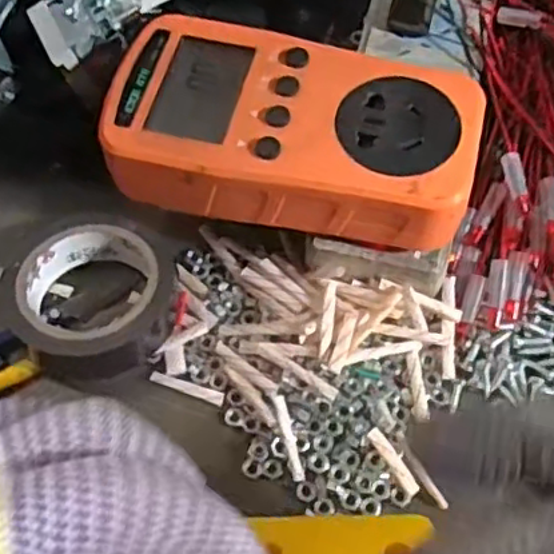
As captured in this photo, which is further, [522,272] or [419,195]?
[522,272]

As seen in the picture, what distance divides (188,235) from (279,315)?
0.191 feet

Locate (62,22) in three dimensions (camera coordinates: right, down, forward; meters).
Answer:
(-0.082, -0.097, 0.290)

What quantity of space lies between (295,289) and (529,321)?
0.302 ft

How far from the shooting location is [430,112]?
25.6 centimetres

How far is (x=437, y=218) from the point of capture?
0.807ft

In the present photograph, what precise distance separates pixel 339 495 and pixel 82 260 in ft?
0.444

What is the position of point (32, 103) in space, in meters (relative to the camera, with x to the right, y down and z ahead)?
(-0.104, -0.074, 0.325)

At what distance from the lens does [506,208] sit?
0.286 meters

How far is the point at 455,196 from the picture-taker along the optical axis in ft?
0.797

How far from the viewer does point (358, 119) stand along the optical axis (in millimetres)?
256

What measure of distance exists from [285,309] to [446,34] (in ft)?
0.456

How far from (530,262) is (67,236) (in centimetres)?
17.6

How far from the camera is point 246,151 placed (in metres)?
0.250

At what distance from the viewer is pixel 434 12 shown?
31.9cm

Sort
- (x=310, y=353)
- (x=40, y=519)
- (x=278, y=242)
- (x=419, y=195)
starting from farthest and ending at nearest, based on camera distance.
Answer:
(x=278, y=242), (x=310, y=353), (x=419, y=195), (x=40, y=519)

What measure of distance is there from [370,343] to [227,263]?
2.56 inches

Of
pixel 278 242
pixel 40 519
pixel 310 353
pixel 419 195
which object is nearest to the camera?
pixel 40 519

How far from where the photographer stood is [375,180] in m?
0.244

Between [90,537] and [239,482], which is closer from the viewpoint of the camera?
[90,537]

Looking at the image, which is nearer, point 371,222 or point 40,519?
point 40,519

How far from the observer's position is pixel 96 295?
299 millimetres

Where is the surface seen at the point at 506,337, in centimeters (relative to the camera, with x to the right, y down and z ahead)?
(8.8, 2.3, 28.6)
